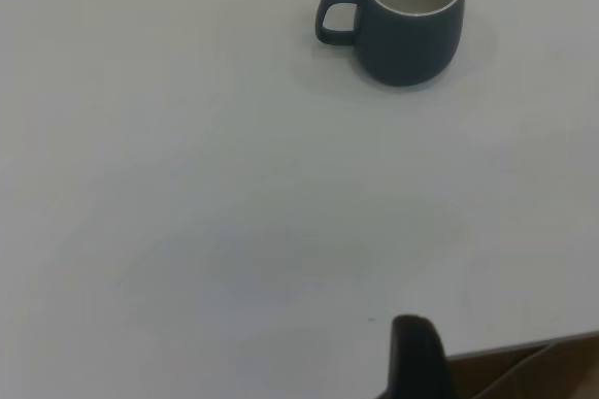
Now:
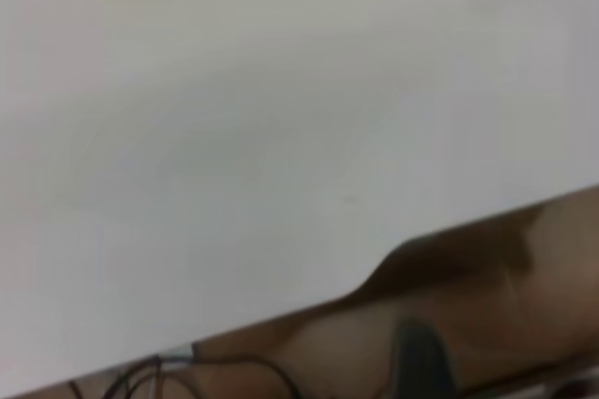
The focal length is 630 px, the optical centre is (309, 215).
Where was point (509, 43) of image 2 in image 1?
[527, 189]
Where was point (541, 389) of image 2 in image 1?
out of view
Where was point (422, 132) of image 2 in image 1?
[442, 259]
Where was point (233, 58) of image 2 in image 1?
[275, 178]
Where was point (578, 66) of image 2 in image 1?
[593, 215]
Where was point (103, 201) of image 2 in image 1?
[139, 291]
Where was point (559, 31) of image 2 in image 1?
[574, 183]
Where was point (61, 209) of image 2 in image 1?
[100, 295]
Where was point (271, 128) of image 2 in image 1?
[302, 241]
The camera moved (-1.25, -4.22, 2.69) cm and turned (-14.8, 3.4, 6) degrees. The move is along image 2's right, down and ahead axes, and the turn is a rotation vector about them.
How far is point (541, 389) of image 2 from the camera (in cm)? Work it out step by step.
Match in image 1: out of view, so can't triangulate
Depth ~ 81.6 cm
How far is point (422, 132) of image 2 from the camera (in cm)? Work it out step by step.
Match in image 1: (442, 259)
Lens distortion: small
Corrected for the turn = (442, 259) rotated by (14.8, -3.4, -6) degrees = (401, 83)
Shift in y = 83 - 132 = -49 px
Pixels from centre = 83 - 215 = -132 px
Depth = (focal length * move down - pixels from centre * move ahead) / shift = (630 * (-4.22) - (-132) * 2.69) / (-49) = (-2658.6 - (-355.08)) / (-49) = -2303.52 / (-49) = 47.0 cm
